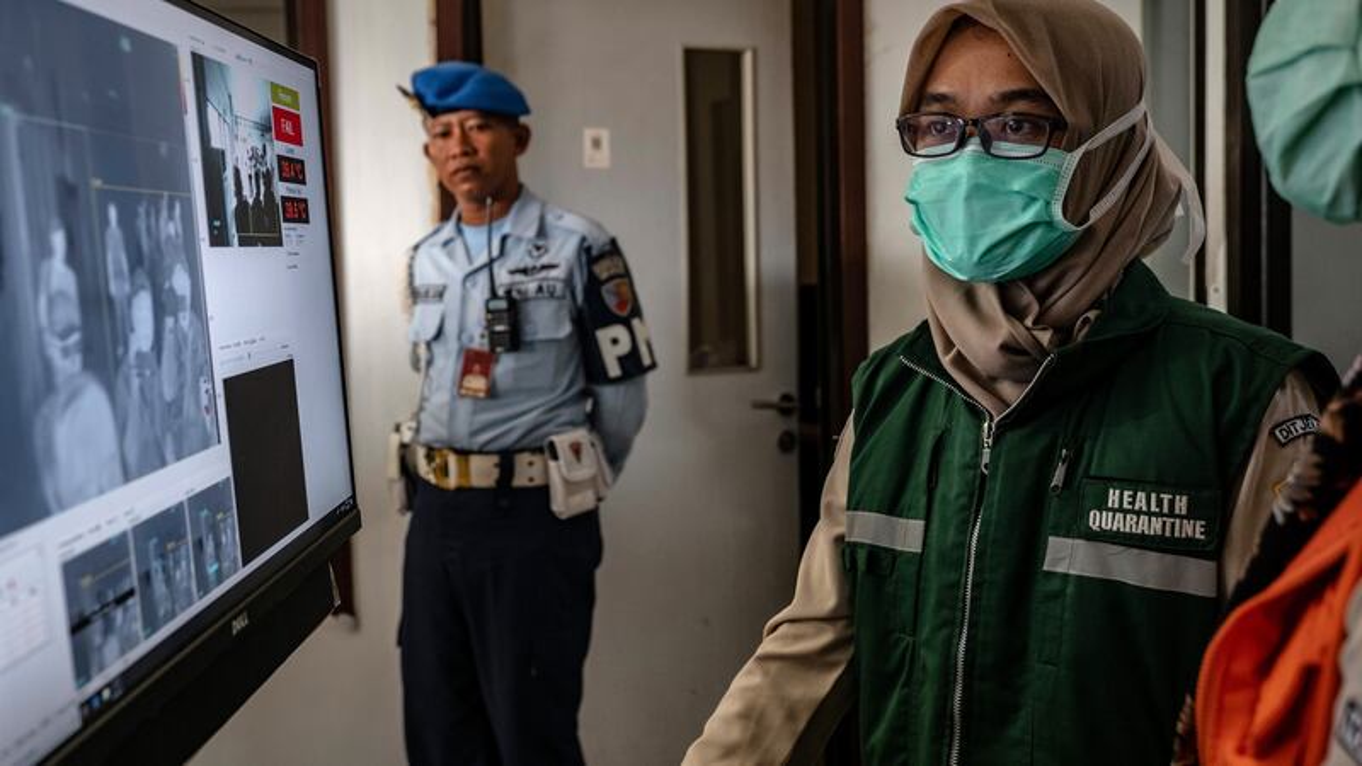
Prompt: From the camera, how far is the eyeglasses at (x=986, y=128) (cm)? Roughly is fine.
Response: about 137 centimetres

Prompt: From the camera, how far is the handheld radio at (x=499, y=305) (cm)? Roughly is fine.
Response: about 236 centimetres

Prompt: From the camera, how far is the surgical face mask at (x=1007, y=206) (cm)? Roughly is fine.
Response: about 136 centimetres

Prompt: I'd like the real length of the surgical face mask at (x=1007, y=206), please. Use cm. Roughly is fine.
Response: about 20 centimetres

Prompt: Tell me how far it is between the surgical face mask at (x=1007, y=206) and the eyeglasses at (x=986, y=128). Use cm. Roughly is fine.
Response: about 7 centimetres

